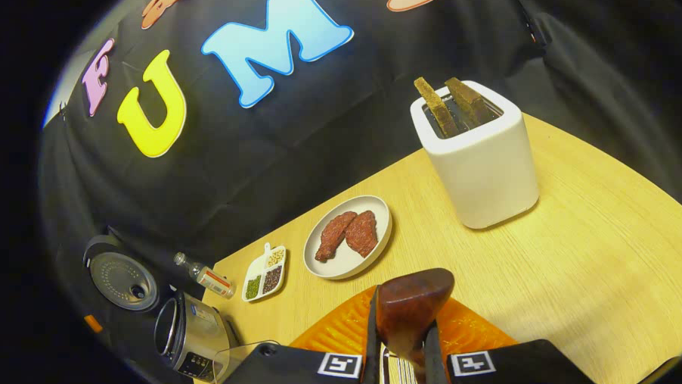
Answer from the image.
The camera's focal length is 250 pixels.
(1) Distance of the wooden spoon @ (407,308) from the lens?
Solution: 79mm
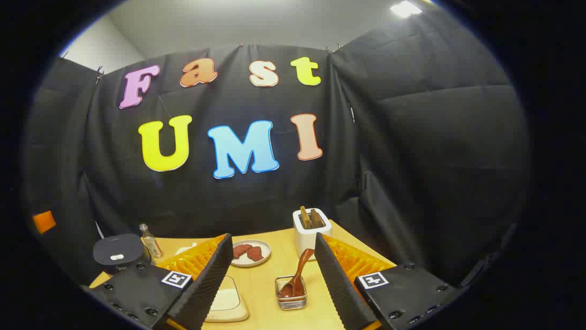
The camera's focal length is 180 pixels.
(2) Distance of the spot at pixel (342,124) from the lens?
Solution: 1081mm
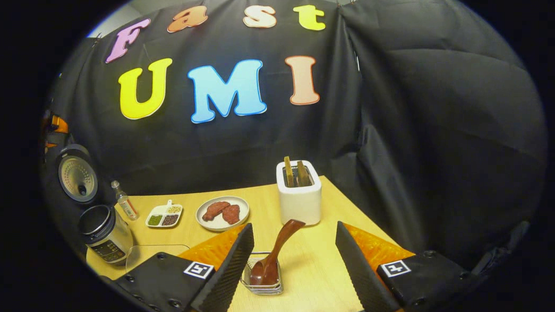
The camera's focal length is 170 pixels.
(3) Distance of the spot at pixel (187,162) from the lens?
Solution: 726mm
